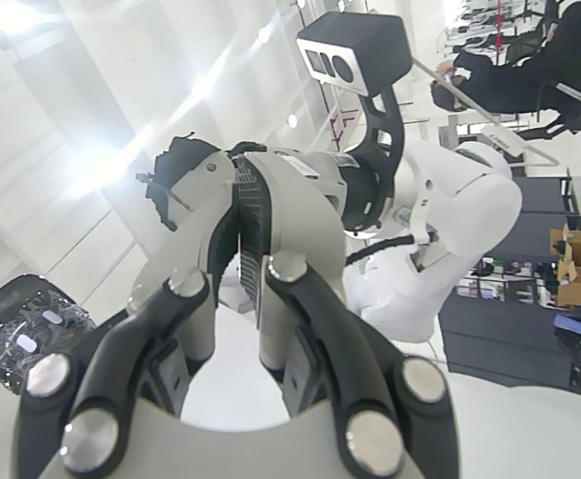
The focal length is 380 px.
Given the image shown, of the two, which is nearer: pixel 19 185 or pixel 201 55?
pixel 19 185

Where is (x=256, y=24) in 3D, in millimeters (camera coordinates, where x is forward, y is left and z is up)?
(5563, 550, 3502)

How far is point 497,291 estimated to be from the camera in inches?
183.80

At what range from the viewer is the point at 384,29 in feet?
0.61

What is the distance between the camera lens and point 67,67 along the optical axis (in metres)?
3.62

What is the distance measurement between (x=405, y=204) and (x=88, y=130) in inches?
181.64

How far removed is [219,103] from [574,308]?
4807mm

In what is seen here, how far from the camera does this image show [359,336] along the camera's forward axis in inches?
3.14

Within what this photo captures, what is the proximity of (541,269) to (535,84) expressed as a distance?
2.67m

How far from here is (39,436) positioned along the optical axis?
0.206ft

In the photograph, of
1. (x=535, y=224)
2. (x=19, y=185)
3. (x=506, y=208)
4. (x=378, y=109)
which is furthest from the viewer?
(x=535, y=224)

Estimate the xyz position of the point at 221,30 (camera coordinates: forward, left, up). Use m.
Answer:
(5.046, 1.031, 3.120)

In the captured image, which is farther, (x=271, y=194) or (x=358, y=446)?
(x=271, y=194)

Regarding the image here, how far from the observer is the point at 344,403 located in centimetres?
6.9

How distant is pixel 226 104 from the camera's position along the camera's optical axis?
5.39 m

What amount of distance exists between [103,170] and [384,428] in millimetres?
4746

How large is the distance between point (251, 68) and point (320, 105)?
6.523 ft

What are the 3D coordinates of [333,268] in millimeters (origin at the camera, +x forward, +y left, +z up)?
(102, -10, -6)

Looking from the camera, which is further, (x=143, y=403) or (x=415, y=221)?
(x=415, y=221)

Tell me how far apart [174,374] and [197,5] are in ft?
19.06

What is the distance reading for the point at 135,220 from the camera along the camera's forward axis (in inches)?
182.75

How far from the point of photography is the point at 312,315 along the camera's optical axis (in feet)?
0.27

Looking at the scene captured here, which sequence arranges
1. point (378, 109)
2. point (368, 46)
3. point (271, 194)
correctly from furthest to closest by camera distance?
1. point (378, 109)
2. point (368, 46)
3. point (271, 194)
